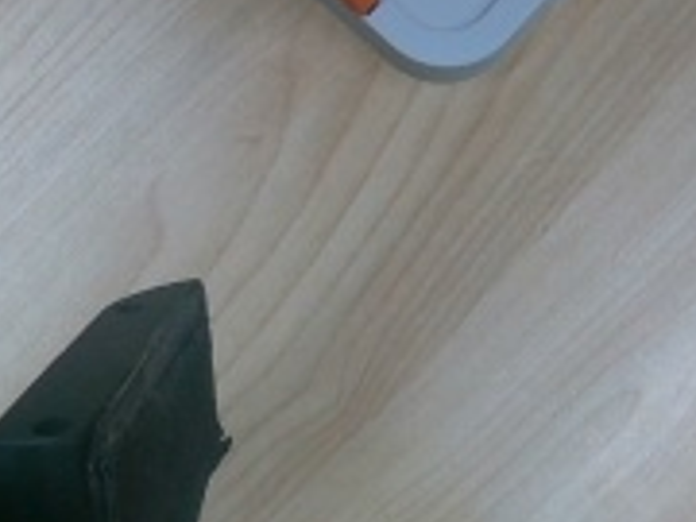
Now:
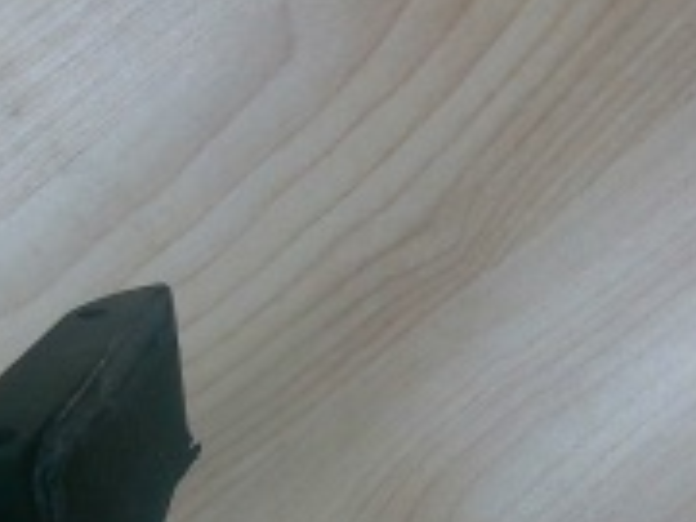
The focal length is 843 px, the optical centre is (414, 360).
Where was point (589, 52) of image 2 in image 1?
[443, 200]
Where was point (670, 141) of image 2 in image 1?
[531, 273]
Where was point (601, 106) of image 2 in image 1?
[460, 249]
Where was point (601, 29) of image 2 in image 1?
[451, 176]
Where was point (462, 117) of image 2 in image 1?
[329, 279]
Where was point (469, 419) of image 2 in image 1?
out of view
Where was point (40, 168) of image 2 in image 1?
out of view
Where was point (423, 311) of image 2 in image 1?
[314, 464]
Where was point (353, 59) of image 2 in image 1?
[221, 239]
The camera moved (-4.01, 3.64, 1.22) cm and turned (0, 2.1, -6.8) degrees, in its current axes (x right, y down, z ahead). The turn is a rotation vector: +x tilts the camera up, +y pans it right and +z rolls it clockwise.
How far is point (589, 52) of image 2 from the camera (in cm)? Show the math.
Same point in image 1: (443, 200)
Lens distortion: small
With the camera's turn undone = (443, 200) rotated by (0, -2.1, 6.8) degrees = (431, 203)
Parallax in x = 431 − 589 = -158 px
Pixels from centre = 431 − 414 = 17 px
Depth = (focal length × move right − pixels from centre × move ahead) / parallax = (843 × (-4.01) − 17 × 1.22) / (-158) = (-3380.43 − 20.74) / (-158) = -3401.17 / (-158) = 21.5 cm
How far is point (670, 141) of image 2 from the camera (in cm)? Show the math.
Same point in image 1: (531, 273)
Lens distortion: small
With the camera's turn undone = (531, 273) rotated by (0, -2.1, 6.8) degrees = (509, 286)
Parallax in x = 509 − 670 = -161 px
Pixels from centre = 509 − 414 = 95 px
Depth = (focal length × move right − pixels from centre × move ahead) / parallax = (843 × (-4.01) − 95 × 1.22) / (-161) = (-3380.43 − 115.9) / (-161) = -3496.33 / (-161) = 21.7 cm
